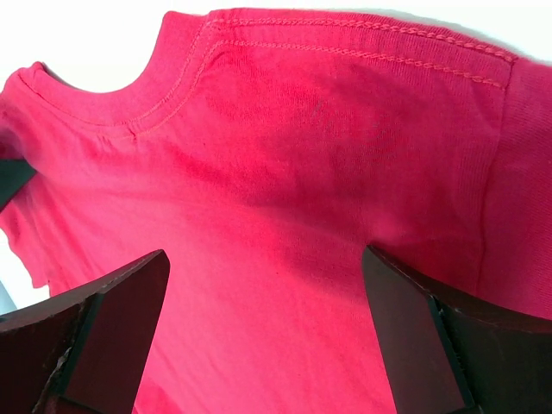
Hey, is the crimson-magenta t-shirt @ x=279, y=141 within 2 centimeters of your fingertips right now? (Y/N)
N
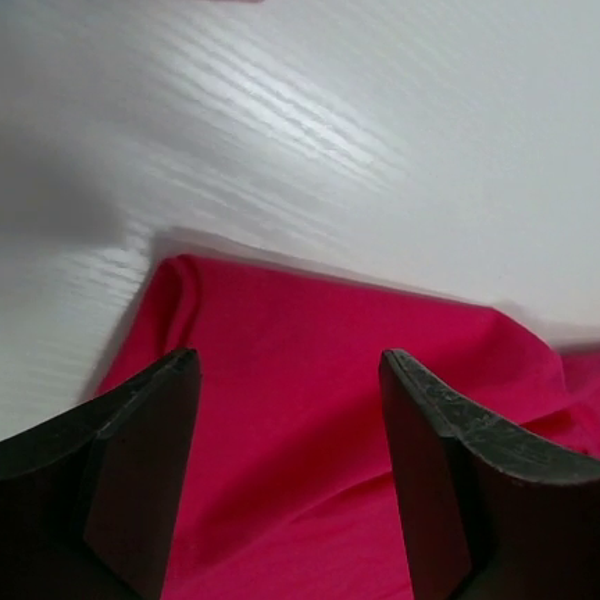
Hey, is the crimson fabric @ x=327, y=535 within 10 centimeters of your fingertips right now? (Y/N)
N
